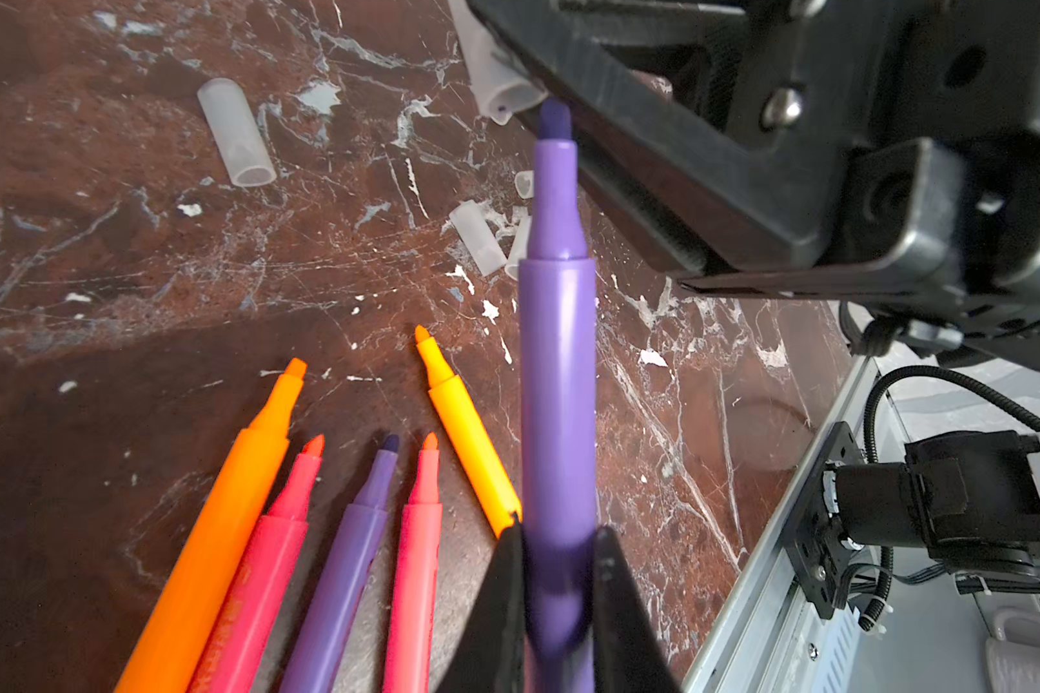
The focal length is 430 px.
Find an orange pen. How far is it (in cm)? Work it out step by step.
Pixel: (165, 656)
Opposite edges: (197, 521), (245, 544)
Apparent size = sqrt((245 - 197)^2 + (544 - 521)^2) = 53 px
True size ≈ 1.5 cm
Depth = focal length * true size / apparent size = 430 * 1.5 / 53 = 12.2 cm
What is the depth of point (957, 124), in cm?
6.9
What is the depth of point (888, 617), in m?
0.419
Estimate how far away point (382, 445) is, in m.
0.178
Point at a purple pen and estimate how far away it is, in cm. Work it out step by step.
Pixel: (556, 267)
Opposite edges: (521, 396), (595, 395)
Apparent size = sqrt((595 - 521)^2 + (396 - 395)^2) = 74 px
True size ≈ 1.3 cm
Depth = focal length * true size / apparent size = 430 * 1.3 / 74 = 7.6 cm
